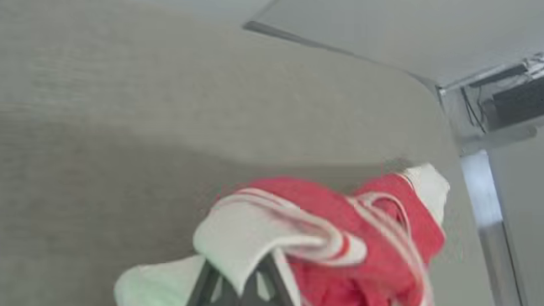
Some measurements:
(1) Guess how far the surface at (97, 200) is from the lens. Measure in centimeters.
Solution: 22.1 centimetres
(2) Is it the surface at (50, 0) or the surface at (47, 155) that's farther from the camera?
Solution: The surface at (50, 0)
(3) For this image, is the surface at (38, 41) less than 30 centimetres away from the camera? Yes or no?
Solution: Yes
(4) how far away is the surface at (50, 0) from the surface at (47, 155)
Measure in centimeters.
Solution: 9.9 centimetres
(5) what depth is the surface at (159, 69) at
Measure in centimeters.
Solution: 28.5 centimetres
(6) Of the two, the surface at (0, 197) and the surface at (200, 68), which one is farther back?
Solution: The surface at (200, 68)
